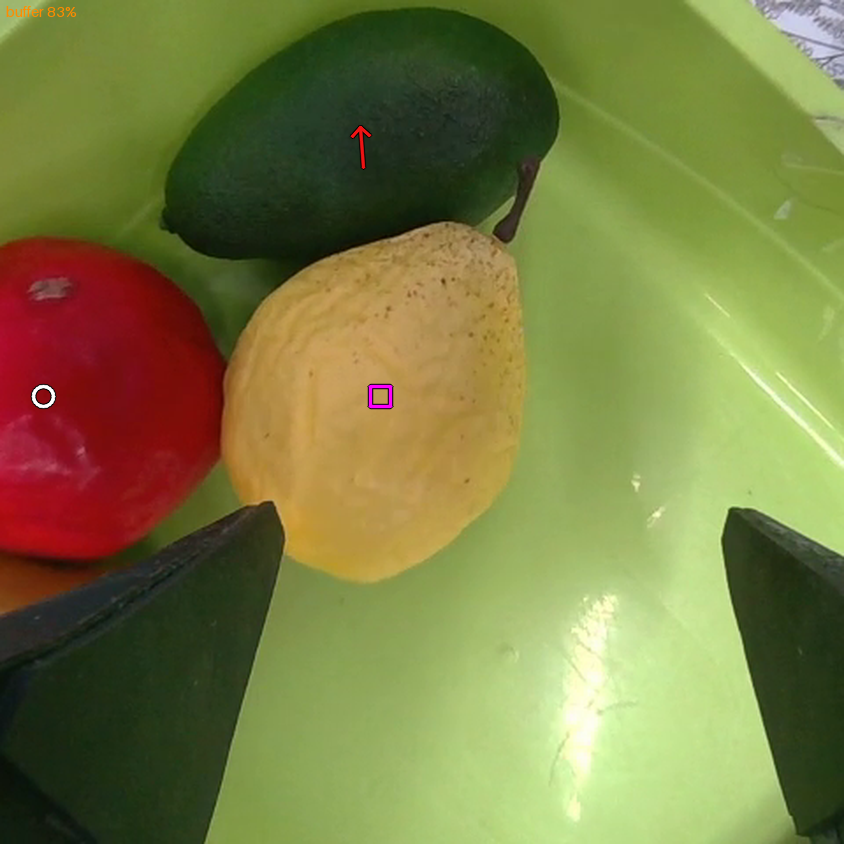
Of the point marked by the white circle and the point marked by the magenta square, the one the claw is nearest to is the point marked by the magenta square.
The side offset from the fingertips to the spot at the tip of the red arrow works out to 3 cm left.
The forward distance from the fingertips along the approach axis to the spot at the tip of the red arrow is 8 cm.
